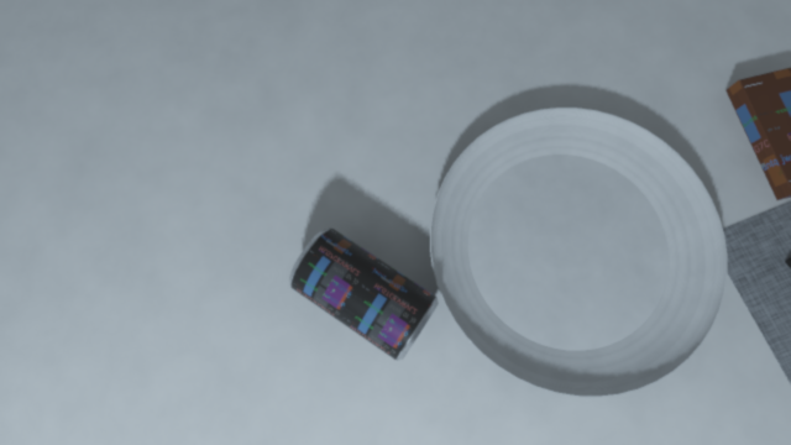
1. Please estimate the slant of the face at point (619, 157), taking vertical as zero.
65 degrees
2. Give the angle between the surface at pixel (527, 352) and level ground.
25 degrees
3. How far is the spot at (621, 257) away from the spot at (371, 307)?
25.3 centimetres
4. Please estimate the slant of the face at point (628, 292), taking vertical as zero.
90 degrees
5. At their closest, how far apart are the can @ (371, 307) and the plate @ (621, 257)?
0.4 centimetres
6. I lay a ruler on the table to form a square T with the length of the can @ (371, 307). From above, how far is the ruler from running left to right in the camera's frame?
54 degrees
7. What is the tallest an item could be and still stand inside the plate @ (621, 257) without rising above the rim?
2.7 centimetres
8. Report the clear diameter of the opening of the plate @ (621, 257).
27.1 centimetres
